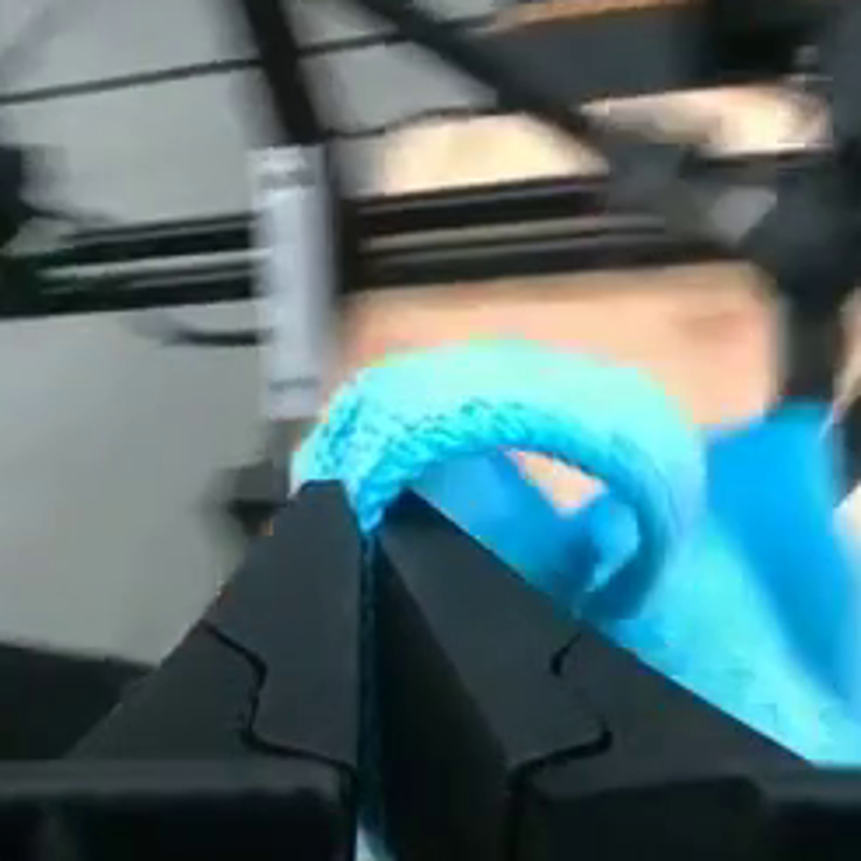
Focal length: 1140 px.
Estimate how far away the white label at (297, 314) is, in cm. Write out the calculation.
Physical span ≈ 15.1 cm
Edge pixels: (289, 147), (302, 416)
Span in pixels = √((302 − 289)² + (416 − 147)²) = 269 px
Depth = focal length × physical span / span in pixels = 1140 × 15.1 / 269 = 64.0 cm
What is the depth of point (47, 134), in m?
2.989
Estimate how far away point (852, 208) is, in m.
0.295
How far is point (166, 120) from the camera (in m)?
2.835
